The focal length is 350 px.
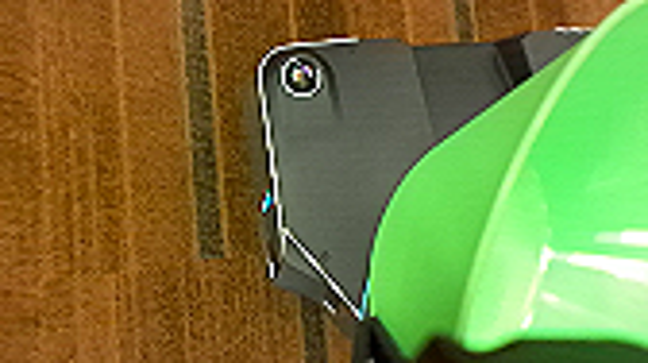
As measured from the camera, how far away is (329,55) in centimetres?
47.6

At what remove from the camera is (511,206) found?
0.563 ft

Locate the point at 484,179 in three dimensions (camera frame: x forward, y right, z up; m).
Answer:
(0.107, 0.049, 0.001)

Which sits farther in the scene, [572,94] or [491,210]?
[572,94]

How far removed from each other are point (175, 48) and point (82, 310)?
1.748 ft

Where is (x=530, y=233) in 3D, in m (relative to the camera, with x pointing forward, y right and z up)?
(0.180, 0.106, -0.027)

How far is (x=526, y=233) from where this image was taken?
0.586ft

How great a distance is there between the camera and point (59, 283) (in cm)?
63.5

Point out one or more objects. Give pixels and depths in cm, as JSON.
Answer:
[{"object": "green bowl", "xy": [545, 210], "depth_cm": 17.8}]

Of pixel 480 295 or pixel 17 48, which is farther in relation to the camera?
pixel 17 48

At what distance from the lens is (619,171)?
16.6 centimetres

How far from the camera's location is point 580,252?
0.592ft

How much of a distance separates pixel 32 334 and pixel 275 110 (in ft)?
1.990

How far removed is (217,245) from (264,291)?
0.433ft

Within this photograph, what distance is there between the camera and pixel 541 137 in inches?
6.52

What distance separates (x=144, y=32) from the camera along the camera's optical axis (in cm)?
70.5

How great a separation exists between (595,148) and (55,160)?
2.613 feet

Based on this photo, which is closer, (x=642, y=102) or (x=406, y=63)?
(x=642, y=102)
